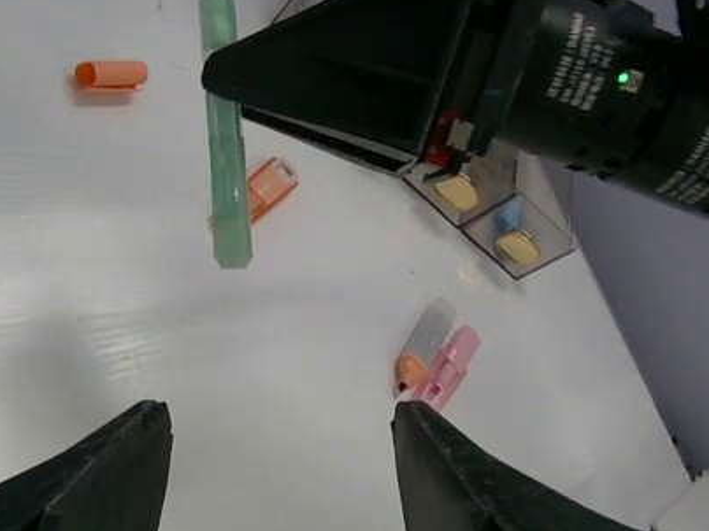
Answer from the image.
Operator: If I'm looking through this camera, how far away is the surface at [658, 90], in cm?
Robot: In this image, the depth of the surface at [658, 90] is roughly 24.6 cm.
Operator: Tell me how much more distant the surface at [648, 207] is than the surface at [222, 386]. (in cm)
Robot: The surface at [648, 207] is more remote from the camera than the surface at [222, 386] by 40.9 cm.
Operator: Check: the surface at [92, 13] nearer than 20 cm to camera? Answer yes or no.
Robot: No.
Operator: Looking at this photo, would you say the surface at [207, 481] is nearer to the camera than the surface at [485, 388]? Answer yes or no.
Robot: Yes.
